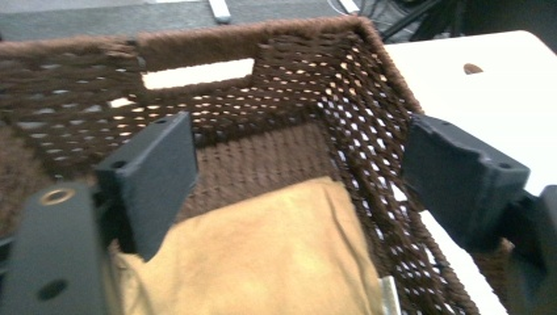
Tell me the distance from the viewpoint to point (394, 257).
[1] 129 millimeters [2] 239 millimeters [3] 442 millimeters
2
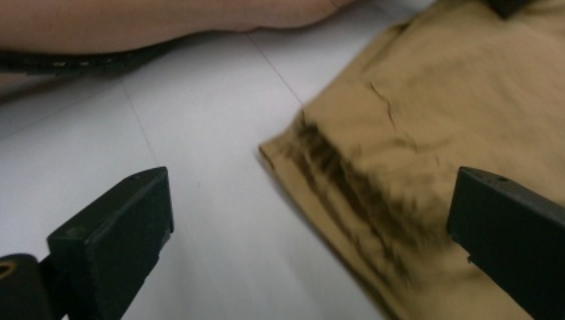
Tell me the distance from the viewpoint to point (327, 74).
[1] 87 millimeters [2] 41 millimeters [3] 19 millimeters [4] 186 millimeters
4
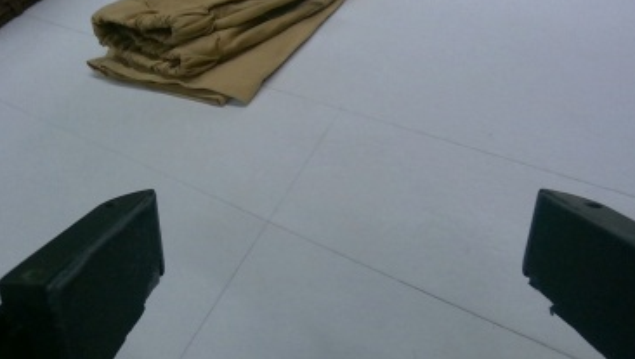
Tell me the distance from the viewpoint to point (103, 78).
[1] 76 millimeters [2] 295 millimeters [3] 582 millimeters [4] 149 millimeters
2
